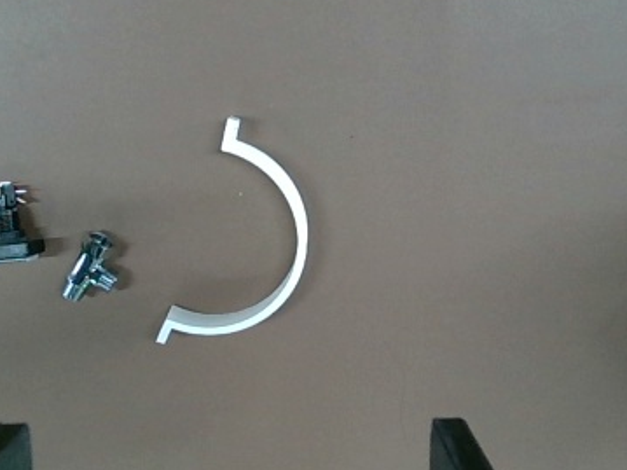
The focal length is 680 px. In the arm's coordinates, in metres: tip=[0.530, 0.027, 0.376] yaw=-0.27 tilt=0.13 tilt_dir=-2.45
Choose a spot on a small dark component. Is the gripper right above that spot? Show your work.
Small dark component: pixel (11, 247)
Spot straight below the gripper: (299, 167)
Error right in the image ≈ -0.231 m
Error up in the image ≈ -0.060 m
Image right, in the arm's axes = (cos(yaw), sin(yaw)) = (cos(-0.27), sin(-0.27)) = (0.964, -0.267)
Image up, in the arm's axes = (-sin(yaw), cos(yaw)) = (0.267, 0.964)
Move = error right × image right + error up × image up = -0.231 × (0.964, -0.267) + (-0.060) × (0.267, 0.964) = (-0.239, 0.004) m
New position = tip + move = (0.530, 0.027) + (-0.239, 0.004) = (0.291, 0.031) m
Length of the move = √((-0.239)² + 0.004²) = 0.239 m
Lined up (within 0.02 m)? 0.239 ≥ 0.02, so no
